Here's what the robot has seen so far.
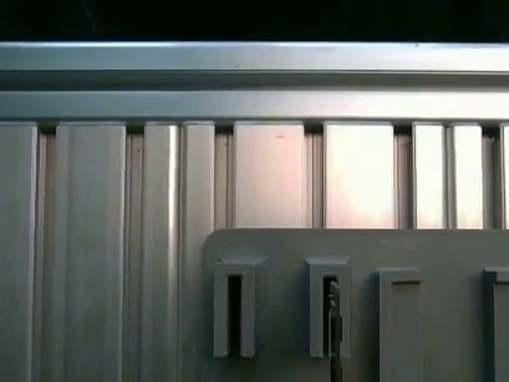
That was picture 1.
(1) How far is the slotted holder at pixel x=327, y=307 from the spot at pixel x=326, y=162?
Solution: 6.5 cm
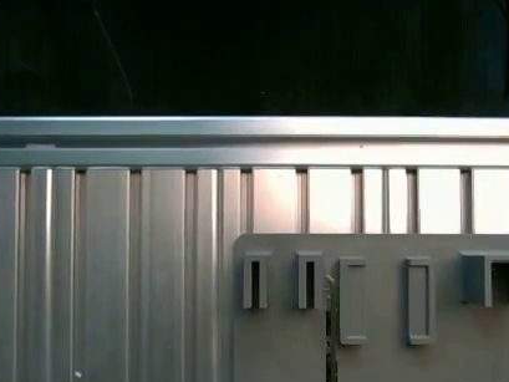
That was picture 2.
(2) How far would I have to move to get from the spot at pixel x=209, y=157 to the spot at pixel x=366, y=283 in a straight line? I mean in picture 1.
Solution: 8.7 cm
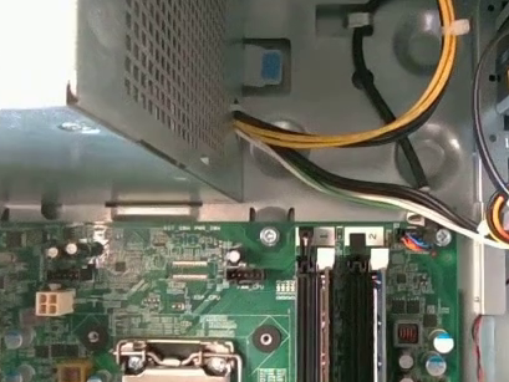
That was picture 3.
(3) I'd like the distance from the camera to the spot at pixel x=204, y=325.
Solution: 20.8 cm
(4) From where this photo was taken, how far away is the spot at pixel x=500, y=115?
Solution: 20.6 cm
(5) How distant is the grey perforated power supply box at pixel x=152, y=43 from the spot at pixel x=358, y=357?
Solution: 12.9 cm
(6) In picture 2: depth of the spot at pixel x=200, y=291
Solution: 34.9 cm
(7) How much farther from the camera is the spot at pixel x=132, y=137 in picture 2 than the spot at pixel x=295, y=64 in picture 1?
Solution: 14.4 cm
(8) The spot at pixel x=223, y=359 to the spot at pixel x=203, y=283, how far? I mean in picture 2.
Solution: 5.5 cm
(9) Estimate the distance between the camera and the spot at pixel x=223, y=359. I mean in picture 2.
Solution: 34.1 cm
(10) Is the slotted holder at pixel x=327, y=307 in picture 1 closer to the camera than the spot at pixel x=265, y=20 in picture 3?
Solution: Yes
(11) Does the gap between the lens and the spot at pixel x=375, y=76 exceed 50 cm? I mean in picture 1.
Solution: No
